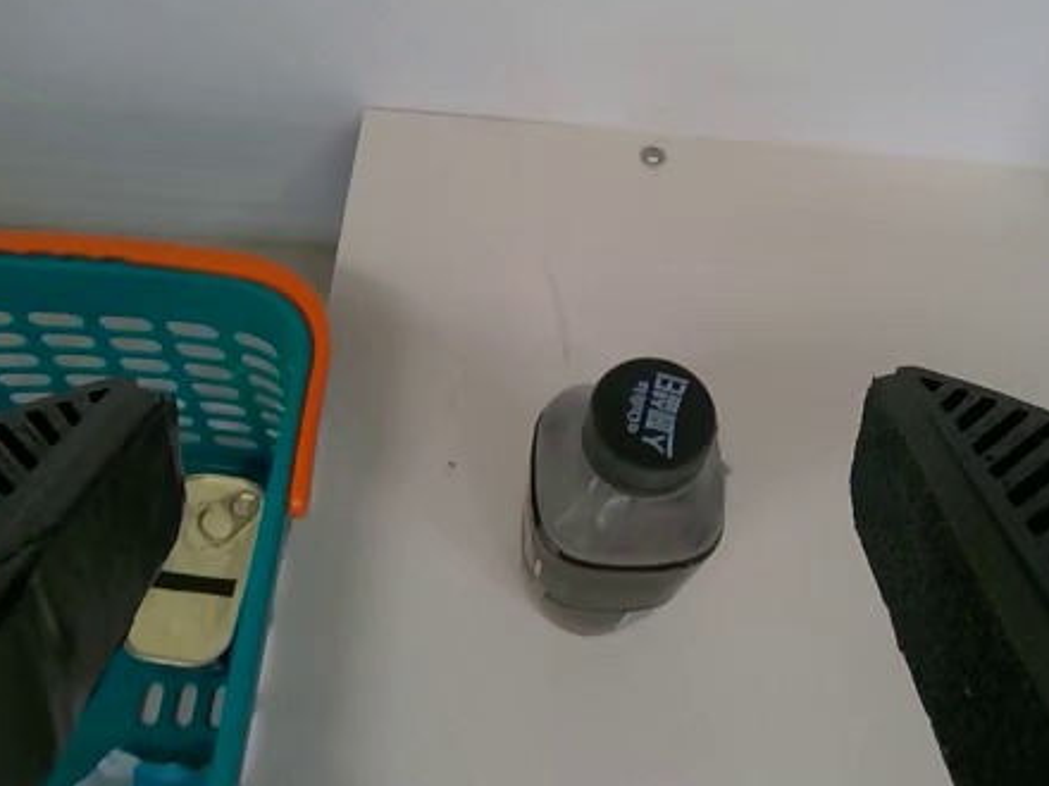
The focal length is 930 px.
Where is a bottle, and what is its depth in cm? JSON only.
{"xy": [625, 472], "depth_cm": 27.0}
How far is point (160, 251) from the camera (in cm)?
42.9
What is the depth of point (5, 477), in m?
0.091
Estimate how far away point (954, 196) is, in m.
0.562
